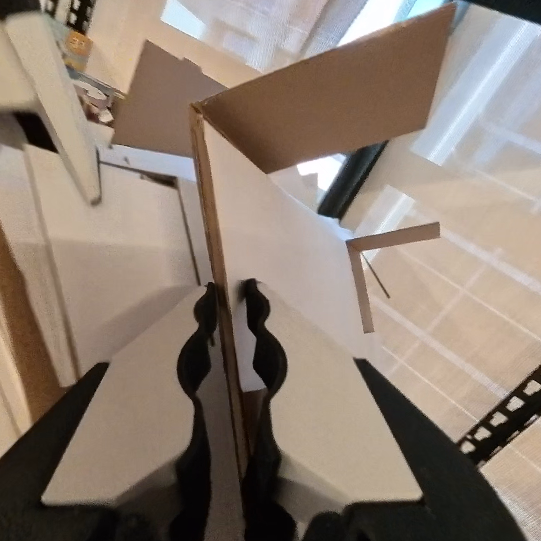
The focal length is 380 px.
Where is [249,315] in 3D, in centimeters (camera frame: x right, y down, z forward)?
(-0.8, 1.6, 12.7)

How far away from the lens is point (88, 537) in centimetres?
5.1

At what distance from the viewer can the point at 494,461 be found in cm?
51.7

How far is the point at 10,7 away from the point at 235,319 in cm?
13.4

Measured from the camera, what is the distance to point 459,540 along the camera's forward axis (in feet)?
0.183

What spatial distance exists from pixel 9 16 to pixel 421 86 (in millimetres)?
171

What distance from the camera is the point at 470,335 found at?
568mm

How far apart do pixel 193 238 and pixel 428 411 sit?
1.737 ft

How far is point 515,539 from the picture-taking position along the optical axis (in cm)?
5.7

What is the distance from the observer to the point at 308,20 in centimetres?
69.5

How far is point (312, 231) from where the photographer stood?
26.0 centimetres

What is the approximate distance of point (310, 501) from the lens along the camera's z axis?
0.209 feet

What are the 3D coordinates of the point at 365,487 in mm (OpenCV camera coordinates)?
(16, 38, 63)

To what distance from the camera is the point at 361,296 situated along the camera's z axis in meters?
0.342

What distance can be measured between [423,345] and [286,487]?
1.940 ft

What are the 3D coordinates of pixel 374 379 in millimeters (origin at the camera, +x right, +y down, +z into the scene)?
(24, 27, 89)
